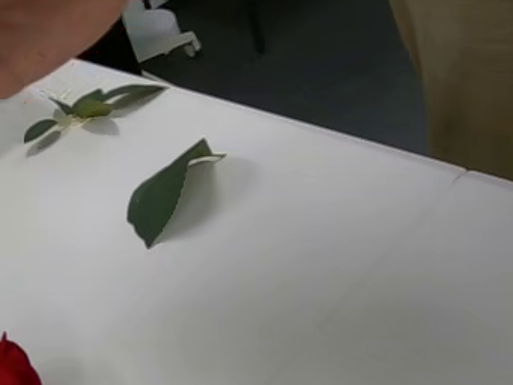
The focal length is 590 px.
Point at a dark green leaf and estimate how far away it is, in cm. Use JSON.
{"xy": [151, 208], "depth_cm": 47.6}
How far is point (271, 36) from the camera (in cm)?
227.7
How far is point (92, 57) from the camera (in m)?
1.491
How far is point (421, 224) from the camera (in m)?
0.391
